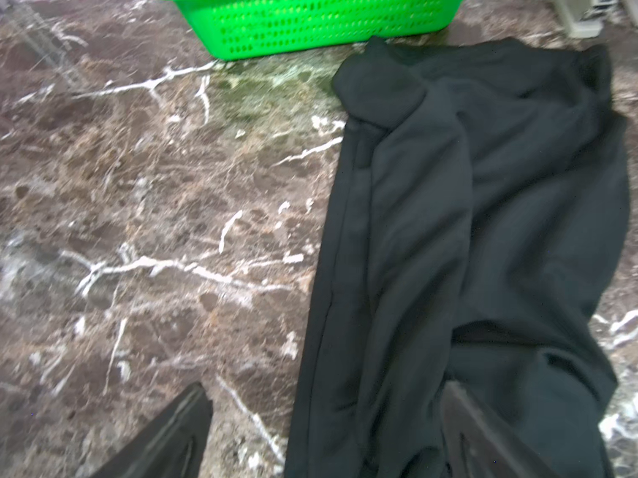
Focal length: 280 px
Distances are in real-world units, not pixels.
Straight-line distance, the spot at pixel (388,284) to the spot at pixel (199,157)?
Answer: Roughly 234 mm.
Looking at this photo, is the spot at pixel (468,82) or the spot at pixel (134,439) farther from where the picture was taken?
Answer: The spot at pixel (468,82).
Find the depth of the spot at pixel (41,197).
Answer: Roughly 313 mm.
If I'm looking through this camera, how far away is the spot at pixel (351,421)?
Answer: Roughly 209 mm.
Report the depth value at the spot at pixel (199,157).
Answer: Roughly 310 mm.
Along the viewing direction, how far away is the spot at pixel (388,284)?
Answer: Roughly 230 mm.
